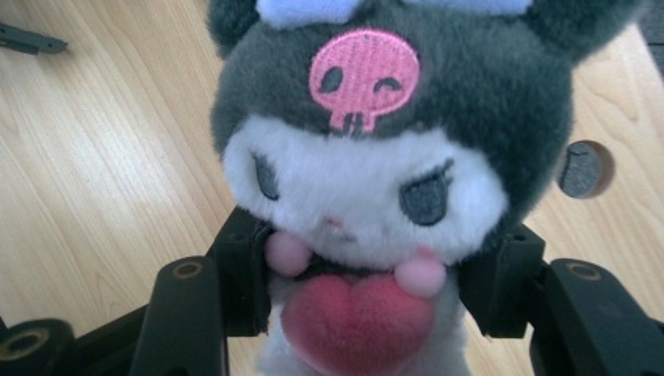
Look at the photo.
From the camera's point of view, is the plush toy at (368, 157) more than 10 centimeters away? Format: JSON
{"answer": false}
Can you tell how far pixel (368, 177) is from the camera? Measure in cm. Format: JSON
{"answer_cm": 6.4}
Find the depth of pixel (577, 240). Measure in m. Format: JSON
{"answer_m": 0.285}
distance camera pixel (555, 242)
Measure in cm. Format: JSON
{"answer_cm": 28.6}
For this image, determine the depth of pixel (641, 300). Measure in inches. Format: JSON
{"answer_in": 11.3}
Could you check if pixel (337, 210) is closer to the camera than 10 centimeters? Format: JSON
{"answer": true}
